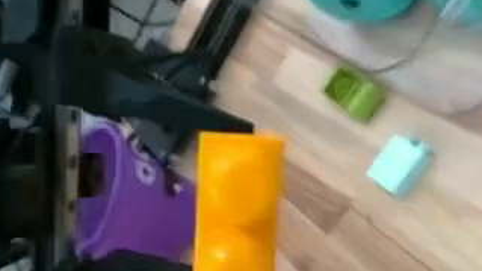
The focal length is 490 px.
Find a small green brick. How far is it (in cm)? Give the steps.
Pixel: (352, 91)
Edges: (343, 108), (365, 78)
Apparent size = sqrt((365 - 343)^2 + (108 - 78)^2) = 37 px
True size ≈ 3.2 cm
Depth = focal length * true size / apparent size = 490 * 3.2 / 37 = 42.4 cm
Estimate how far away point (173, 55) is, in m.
0.65
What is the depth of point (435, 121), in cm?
38.5
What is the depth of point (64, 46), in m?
0.18
